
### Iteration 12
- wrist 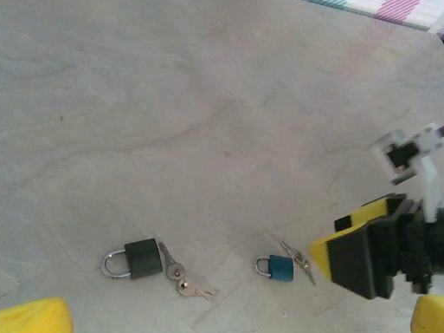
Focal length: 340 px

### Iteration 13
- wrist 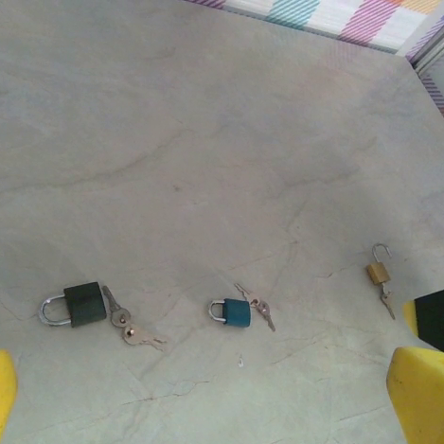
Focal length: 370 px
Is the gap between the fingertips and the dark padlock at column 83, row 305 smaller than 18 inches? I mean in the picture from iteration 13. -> Yep.
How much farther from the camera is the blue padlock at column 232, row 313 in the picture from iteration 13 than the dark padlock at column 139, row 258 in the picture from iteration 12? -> 1.8 inches.
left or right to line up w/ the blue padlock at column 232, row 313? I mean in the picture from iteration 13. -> Right.
